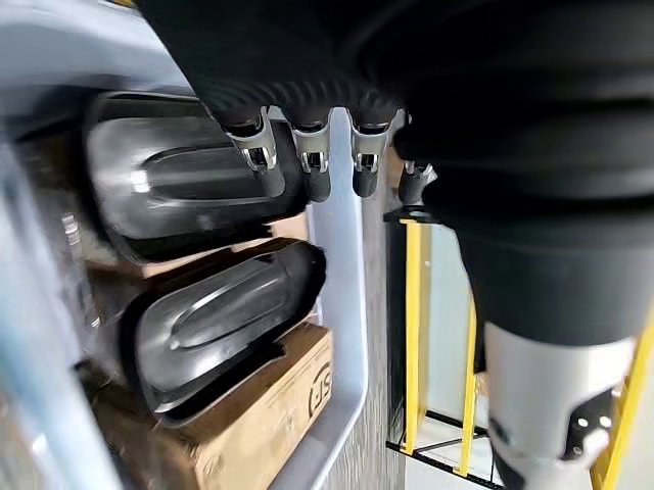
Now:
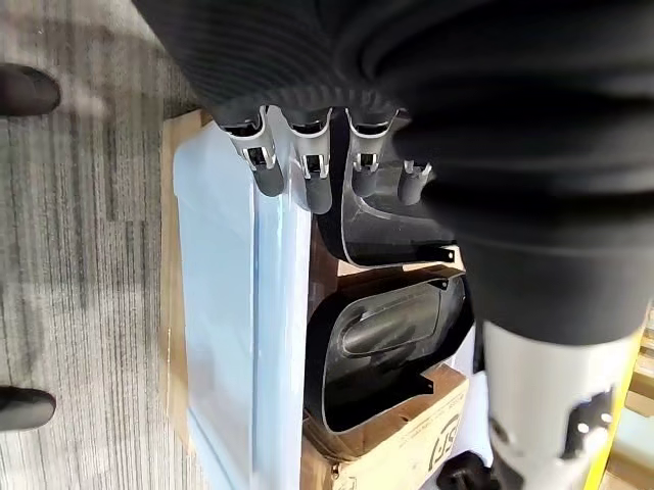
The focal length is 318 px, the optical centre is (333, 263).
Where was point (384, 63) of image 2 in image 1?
on the gripper
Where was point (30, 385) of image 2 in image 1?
out of view
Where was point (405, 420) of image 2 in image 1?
[266, 385]
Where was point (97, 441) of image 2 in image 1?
out of view
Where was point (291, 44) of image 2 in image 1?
on the gripper
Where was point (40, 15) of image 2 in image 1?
out of view
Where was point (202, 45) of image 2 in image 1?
on the gripper
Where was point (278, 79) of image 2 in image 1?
on the gripper
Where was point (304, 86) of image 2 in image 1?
on the gripper
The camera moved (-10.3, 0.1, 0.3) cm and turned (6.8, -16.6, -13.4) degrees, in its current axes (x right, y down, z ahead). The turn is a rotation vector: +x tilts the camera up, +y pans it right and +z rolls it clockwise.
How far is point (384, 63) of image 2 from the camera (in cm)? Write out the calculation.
Match in image 1: it moves with the camera, so can't triangulate
Depth by eye ≈ 5.6 cm
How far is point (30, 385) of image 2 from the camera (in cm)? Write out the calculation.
Match in image 1: out of view, so can't triangulate
Depth by eye ≈ 51.8 cm
